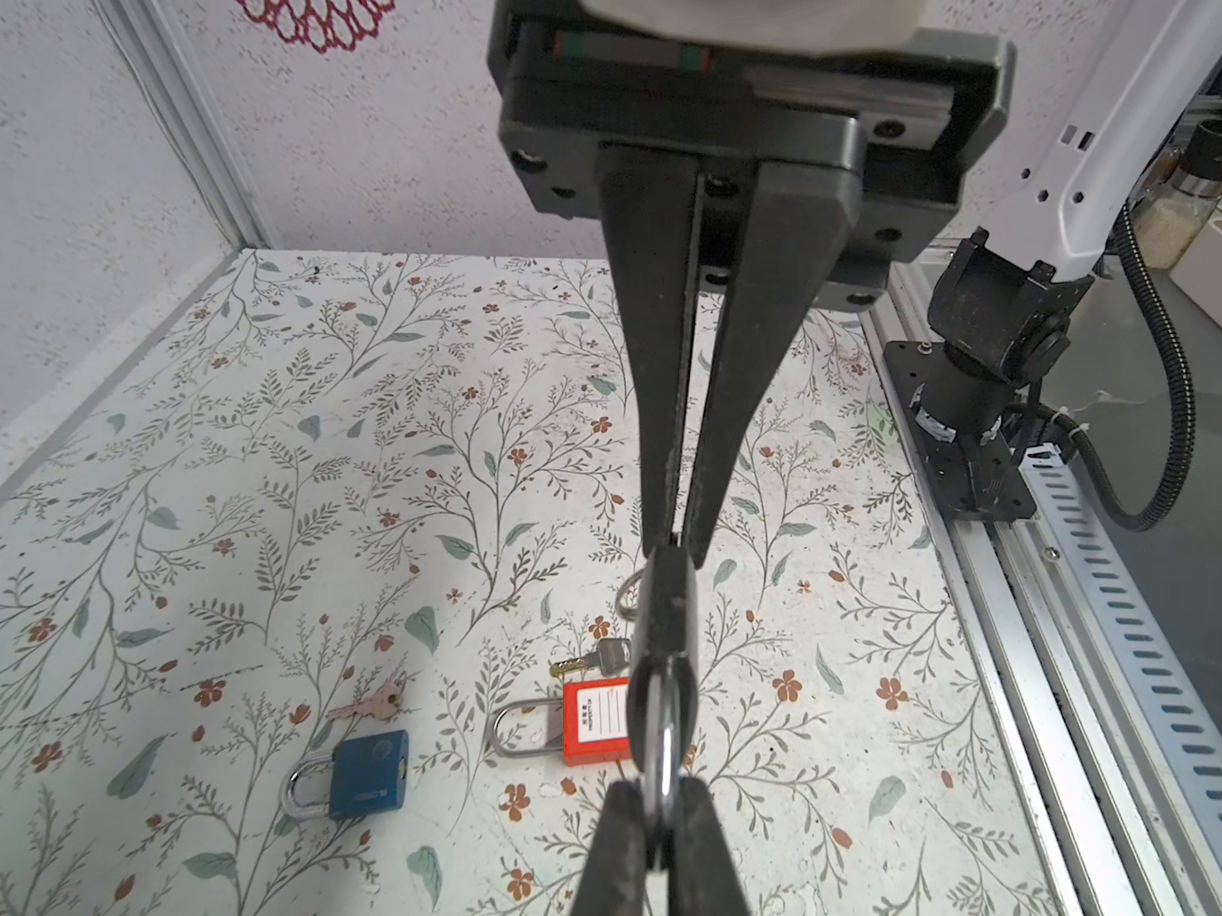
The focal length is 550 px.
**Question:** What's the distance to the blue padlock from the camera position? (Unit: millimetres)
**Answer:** 300

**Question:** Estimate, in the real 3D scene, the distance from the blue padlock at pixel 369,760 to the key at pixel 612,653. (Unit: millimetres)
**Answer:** 142

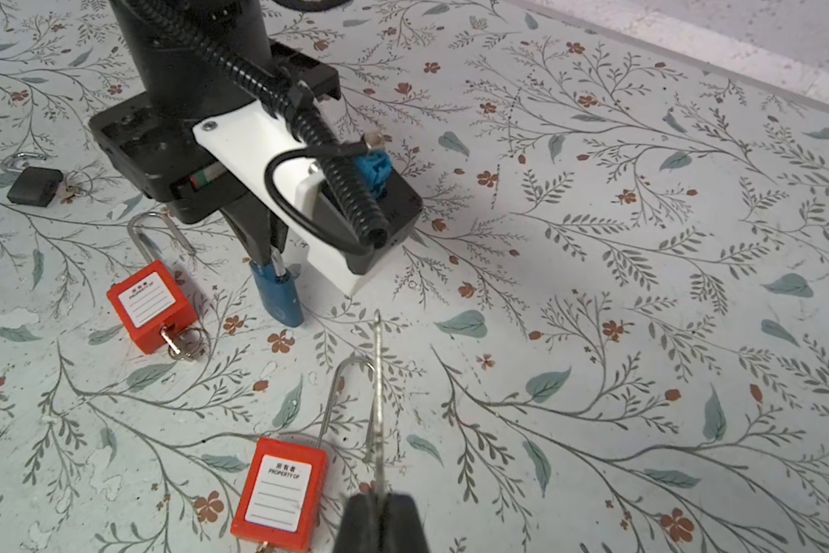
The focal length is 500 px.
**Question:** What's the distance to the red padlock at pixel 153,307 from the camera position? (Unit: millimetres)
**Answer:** 318

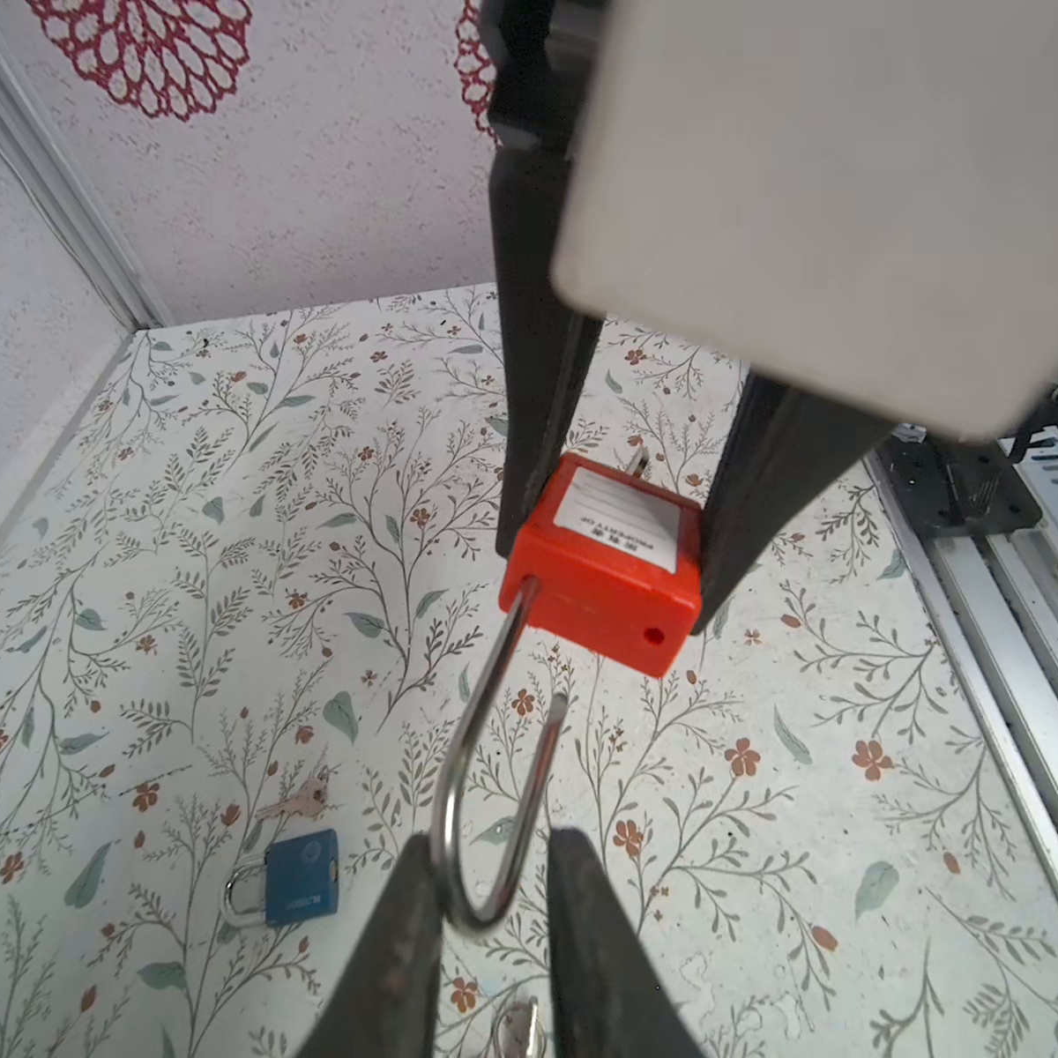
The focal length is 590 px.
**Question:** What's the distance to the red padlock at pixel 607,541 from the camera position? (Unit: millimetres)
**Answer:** 123

